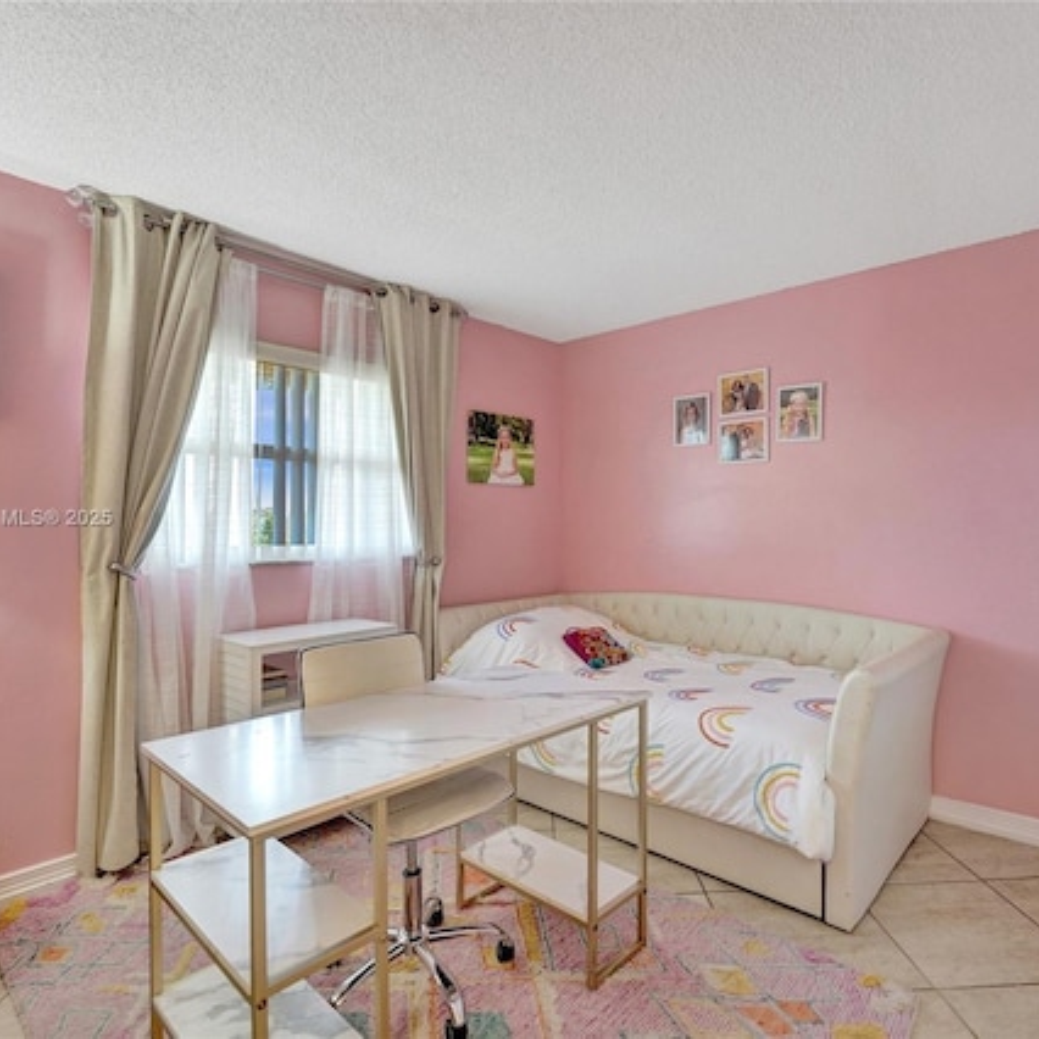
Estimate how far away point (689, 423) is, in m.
3.762
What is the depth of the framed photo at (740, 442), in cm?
355.5
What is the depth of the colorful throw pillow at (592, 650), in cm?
333.0
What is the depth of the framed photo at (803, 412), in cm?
335.2
